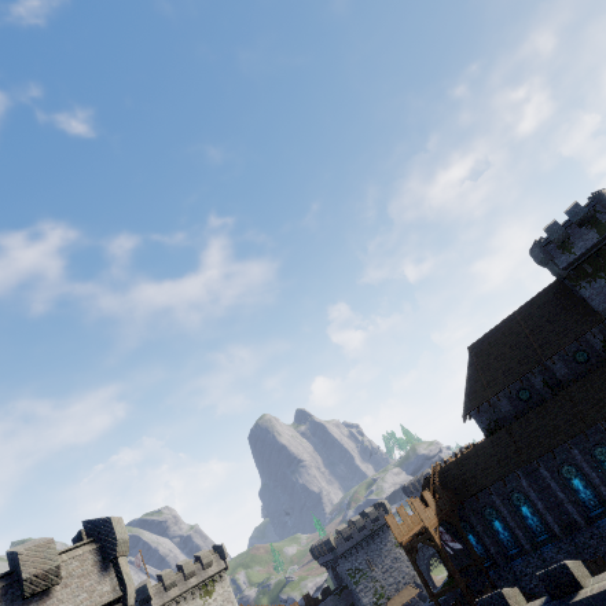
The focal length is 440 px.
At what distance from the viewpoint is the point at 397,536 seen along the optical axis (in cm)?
3550

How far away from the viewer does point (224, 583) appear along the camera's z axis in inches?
2232

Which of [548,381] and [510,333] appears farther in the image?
[510,333]

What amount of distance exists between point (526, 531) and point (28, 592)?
113 feet

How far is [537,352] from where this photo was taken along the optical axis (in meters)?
37.4

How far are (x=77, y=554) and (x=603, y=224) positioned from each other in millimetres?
40938

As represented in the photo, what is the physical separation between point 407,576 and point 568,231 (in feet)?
181

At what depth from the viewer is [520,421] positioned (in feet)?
121

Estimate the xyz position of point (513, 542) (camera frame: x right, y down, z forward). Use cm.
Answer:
(1807, 2029, 3582)

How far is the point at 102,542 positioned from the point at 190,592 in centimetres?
3947

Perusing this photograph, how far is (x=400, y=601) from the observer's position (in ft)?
203

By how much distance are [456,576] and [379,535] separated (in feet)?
125

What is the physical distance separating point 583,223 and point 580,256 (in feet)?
9.02

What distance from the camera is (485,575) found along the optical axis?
1346 inches

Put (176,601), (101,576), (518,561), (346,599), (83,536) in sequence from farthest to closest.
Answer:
(346,599), (176,601), (518,561), (83,536), (101,576)

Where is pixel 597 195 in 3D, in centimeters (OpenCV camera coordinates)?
(2437, -886, 3363)

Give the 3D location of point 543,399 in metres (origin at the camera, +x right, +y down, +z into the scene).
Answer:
(20.94, 8.28, 35.95)

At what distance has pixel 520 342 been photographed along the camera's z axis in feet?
129

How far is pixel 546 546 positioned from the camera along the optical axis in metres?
34.0

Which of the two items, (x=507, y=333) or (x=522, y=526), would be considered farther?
(x=507, y=333)

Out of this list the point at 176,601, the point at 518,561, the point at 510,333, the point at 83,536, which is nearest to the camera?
the point at 83,536

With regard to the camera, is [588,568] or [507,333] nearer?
[588,568]

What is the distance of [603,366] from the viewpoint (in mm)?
32659
